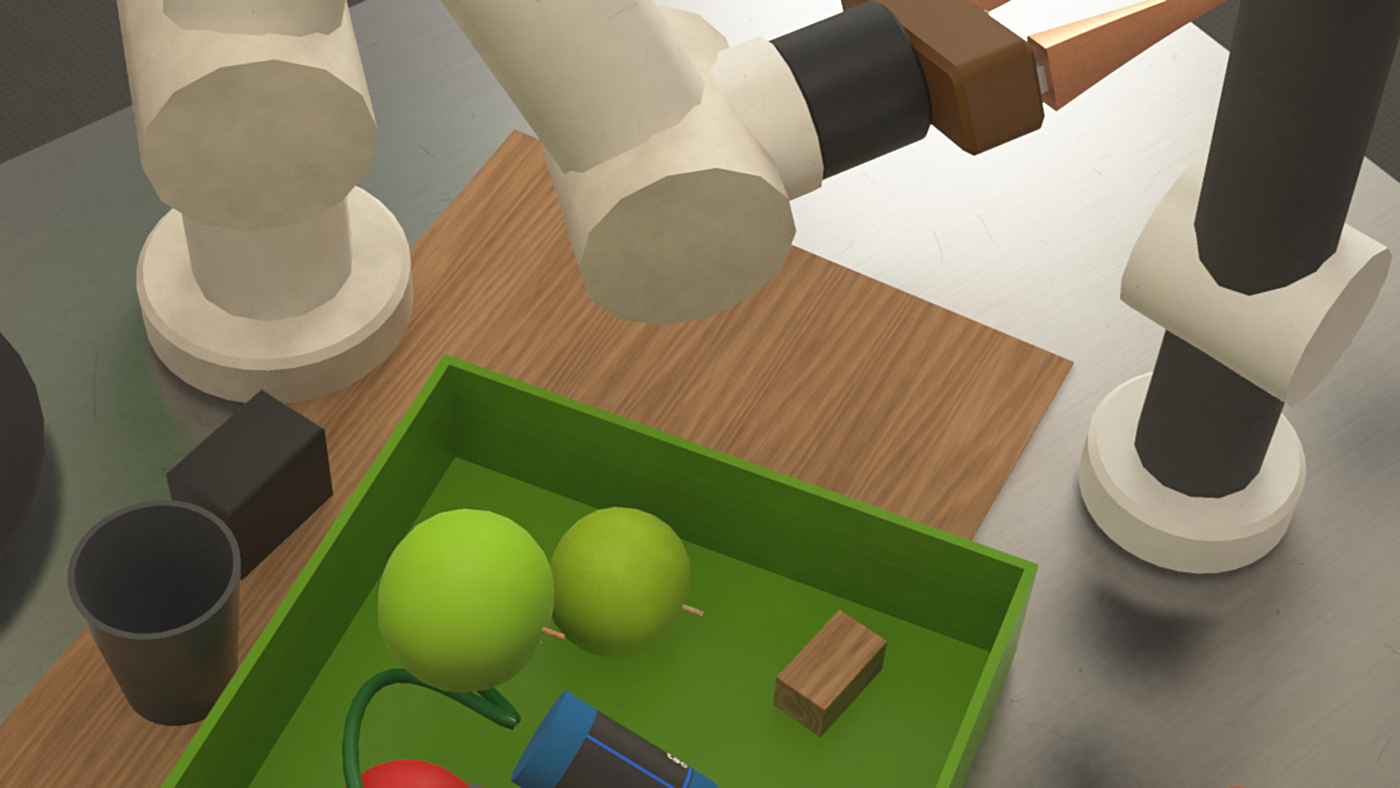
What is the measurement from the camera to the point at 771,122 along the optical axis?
3.693 ft

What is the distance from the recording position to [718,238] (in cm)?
112.1

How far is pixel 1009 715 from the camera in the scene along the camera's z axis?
1097mm

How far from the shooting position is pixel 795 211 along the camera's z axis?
1.301 meters

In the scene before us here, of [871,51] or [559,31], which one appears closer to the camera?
[559,31]

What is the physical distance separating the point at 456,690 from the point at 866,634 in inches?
7.80

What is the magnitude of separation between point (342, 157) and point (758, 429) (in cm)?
26.0

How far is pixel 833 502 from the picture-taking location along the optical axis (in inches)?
42.42

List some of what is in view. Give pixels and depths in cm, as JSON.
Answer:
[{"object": "cup", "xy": [157, 592], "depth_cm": 107.9}]

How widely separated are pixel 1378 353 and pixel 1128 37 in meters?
0.240

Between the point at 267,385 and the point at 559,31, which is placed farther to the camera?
the point at 267,385

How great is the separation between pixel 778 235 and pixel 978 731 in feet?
0.846

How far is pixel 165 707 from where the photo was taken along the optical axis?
105.6 centimetres

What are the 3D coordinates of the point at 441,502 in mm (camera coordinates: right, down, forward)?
(-128, 54, 1157)

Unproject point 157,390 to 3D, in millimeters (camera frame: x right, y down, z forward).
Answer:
(-279, -2, 1201)

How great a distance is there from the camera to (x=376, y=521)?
109.6 cm

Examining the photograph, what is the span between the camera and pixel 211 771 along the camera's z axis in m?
1.002
